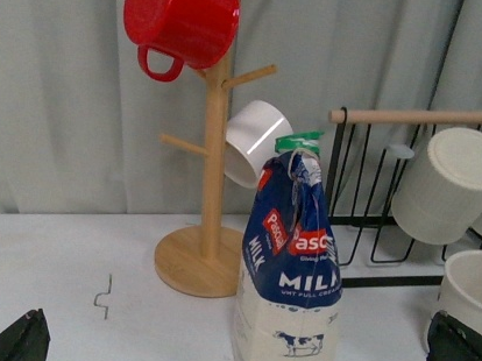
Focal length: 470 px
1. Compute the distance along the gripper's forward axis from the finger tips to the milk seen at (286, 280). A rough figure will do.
17cm
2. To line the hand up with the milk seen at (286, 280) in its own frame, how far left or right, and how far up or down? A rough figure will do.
6cm right; 13cm down
